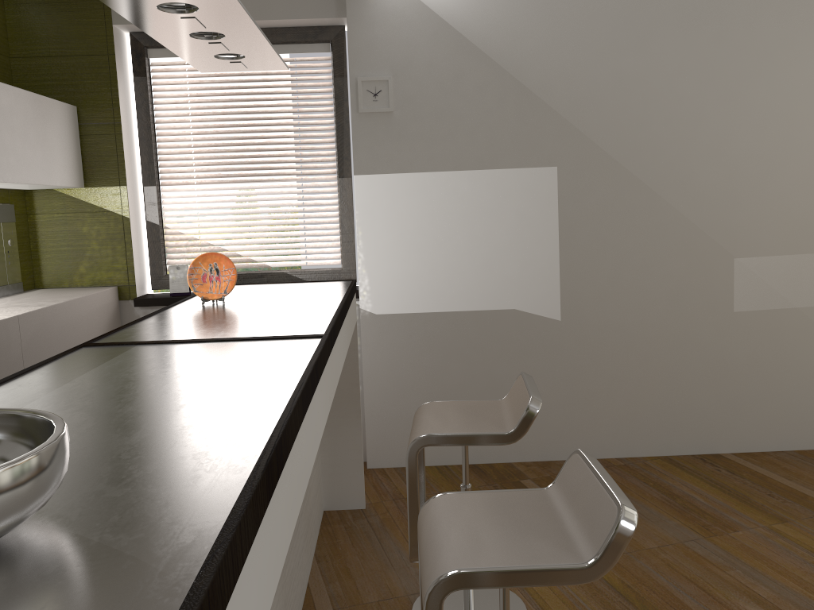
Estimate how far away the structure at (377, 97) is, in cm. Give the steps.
Edges: (358, 95), (393, 95)
Real size ≈ 18.4 cm
Size in pixels = 393 − 358 = 35 px
Focal length ≈ 700 px
Distance from the camera = focal length × real size / size in pixels = 700 × 18.4 / 35 = 368.0 cm
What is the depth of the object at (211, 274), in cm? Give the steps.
Edges: (187, 276), (237, 276)
Real size ≈ 18.8 cm
Size in pixels = 237 − 187 = 50 px
Distance from the camera = focal length × real size / size in pixels = 700 × 18.8 / 50 = 263.2 cm
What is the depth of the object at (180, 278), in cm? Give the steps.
Edges: (177, 264), (179, 294)
Real size ≈ 16.9 cm
Size in pixels = √((179 − 177)² + (294 − 264)²) = 30 px
Distance from the camera = focal length × real size / size in pixels = 700 × 16.9 / 30 = 394.3 cm
